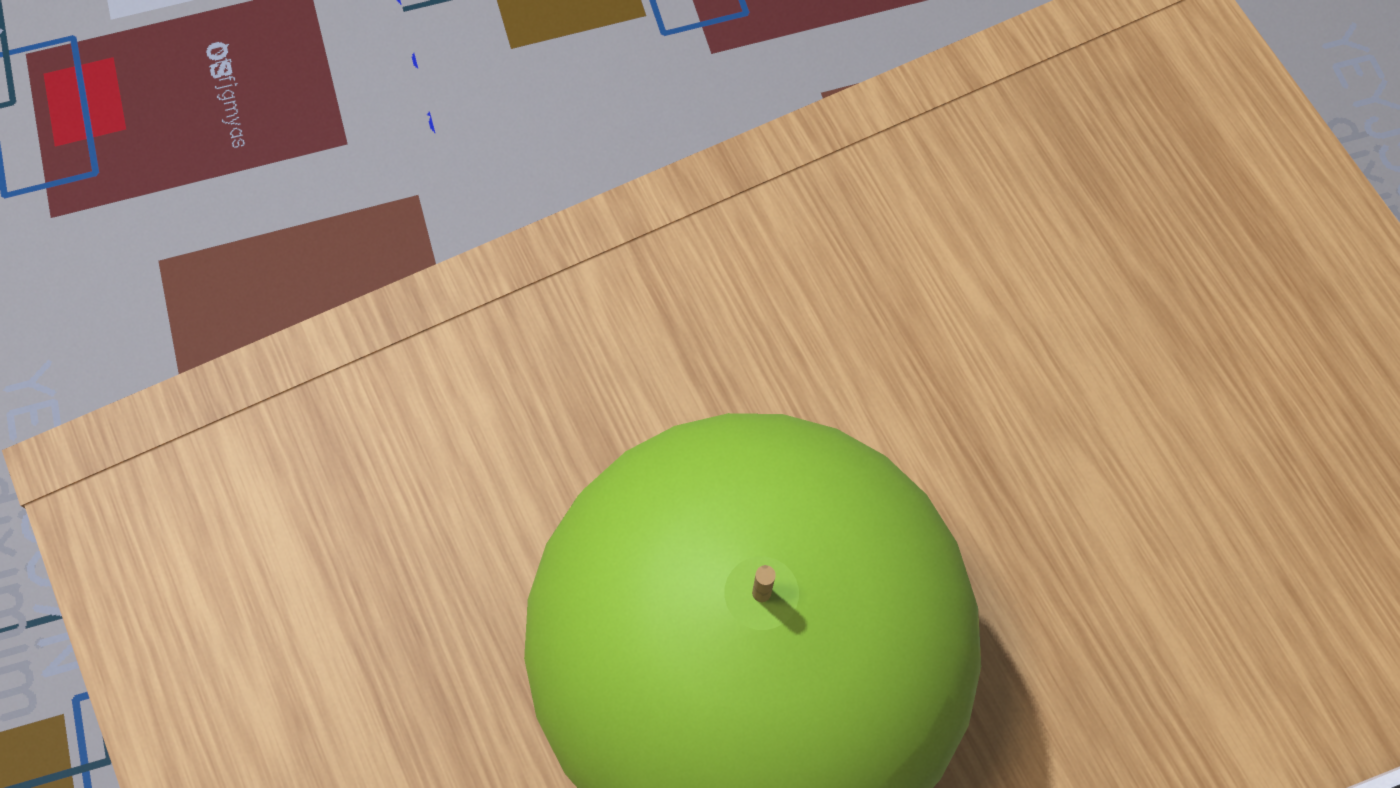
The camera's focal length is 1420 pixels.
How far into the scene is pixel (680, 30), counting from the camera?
844 millimeters
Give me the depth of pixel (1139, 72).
288 millimeters
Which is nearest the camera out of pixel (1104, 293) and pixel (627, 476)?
pixel (627, 476)
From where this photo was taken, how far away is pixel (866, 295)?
270 millimeters
